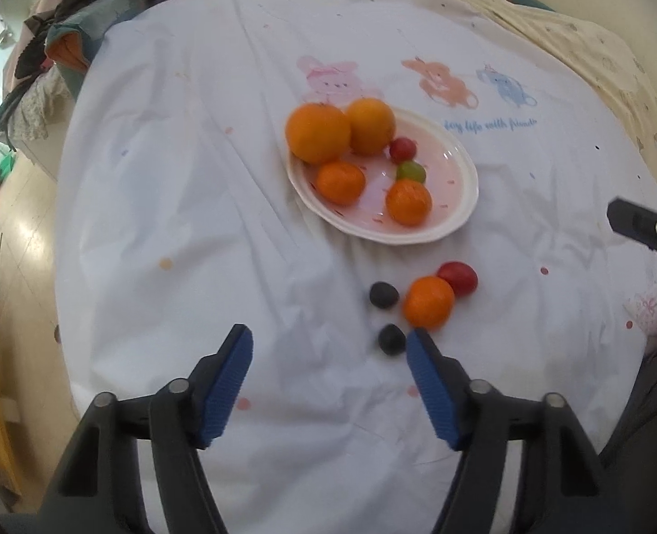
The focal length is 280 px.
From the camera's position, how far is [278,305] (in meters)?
0.204

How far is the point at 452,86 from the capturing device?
0.344 metres

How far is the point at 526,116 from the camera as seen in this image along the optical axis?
1.094ft

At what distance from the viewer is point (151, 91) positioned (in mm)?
275

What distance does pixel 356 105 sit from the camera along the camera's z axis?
25.1 cm

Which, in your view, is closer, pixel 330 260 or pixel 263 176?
pixel 330 260

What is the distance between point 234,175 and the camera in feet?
0.821

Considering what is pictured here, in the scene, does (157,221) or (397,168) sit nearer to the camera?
(157,221)

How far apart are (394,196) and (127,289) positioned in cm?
24.4

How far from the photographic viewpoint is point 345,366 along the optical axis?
0.199 metres

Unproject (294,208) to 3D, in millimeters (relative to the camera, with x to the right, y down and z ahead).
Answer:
(-30, -53, 247)

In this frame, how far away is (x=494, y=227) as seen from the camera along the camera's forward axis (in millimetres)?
255

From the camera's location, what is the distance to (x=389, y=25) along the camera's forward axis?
41.5cm

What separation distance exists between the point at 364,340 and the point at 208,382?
151mm

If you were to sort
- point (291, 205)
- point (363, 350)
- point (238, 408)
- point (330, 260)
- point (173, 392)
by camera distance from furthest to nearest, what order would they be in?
point (291, 205) → point (330, 260) → point (363, 350) → point (238, 408) → point (173, 392)

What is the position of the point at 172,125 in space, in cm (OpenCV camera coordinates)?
(-18.9, -16.9, 26.8)

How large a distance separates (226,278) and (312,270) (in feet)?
0.221

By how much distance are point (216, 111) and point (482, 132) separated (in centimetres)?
35.1

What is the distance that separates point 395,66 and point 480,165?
0.219 meters

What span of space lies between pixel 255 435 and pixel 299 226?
17.1 centimetres

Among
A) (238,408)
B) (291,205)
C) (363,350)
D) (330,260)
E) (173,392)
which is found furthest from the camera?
(291,205)

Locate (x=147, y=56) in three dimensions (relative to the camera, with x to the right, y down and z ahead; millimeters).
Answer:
(-282, -324, 272)

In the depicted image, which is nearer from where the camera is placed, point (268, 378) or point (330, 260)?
point (268, 378)
